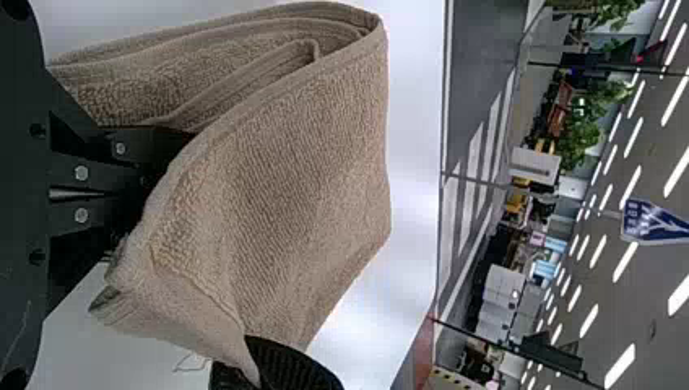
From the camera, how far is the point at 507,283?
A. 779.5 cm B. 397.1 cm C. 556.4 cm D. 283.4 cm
B
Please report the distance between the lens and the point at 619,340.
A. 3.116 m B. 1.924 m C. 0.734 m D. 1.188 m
A
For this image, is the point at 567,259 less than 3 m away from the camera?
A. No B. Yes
A
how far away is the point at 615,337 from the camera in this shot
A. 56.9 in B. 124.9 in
B
